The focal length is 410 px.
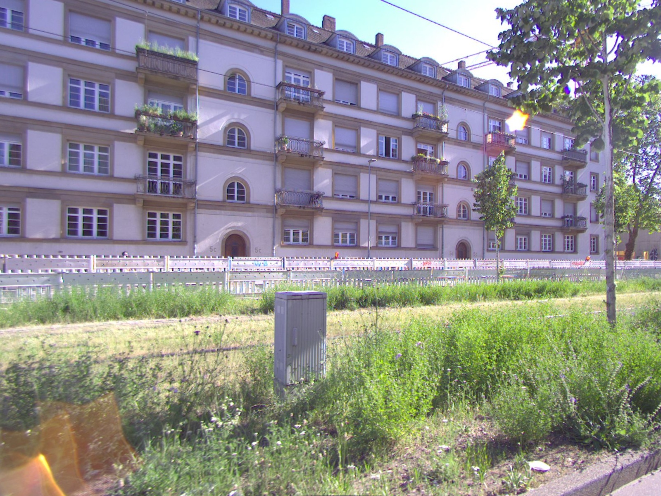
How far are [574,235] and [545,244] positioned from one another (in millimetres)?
4508

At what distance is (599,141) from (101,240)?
73.6 ft

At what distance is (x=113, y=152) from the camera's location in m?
21.8

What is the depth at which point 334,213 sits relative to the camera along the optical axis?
1093 inches

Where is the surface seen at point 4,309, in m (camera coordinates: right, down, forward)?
(-7.49, 1.37, 9.64)

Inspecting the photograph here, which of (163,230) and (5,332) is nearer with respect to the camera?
(5,332)

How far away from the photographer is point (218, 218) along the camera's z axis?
2423 centimetres

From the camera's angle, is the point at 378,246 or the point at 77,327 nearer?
the point at 77,327

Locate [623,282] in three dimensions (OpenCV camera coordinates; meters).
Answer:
(15.17, 1.72, 20.47)

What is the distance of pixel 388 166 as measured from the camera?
29.8m

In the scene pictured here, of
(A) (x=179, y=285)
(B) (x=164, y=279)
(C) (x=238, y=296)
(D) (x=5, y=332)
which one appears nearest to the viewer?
(D) (x=5, y=332)

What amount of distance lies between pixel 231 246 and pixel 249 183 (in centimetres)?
389

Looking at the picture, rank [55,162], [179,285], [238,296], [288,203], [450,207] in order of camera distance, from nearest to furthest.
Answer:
1. [179,285]
2. [238,296]
3. [55,162]
4. [288,203]
5. [450,207]

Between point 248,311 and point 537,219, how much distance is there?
35.0 m

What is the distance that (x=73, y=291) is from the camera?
10.5 m

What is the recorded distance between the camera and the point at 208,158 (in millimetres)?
24029

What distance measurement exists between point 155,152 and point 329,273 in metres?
13.7

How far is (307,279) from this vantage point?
1469 cm

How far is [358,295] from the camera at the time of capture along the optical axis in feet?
42.3

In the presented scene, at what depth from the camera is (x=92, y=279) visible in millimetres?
11517

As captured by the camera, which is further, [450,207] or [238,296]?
[450,207]

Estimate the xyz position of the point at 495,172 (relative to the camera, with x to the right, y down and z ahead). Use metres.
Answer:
(7.34, -3.21, 17.85)

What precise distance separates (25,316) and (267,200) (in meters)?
17.0
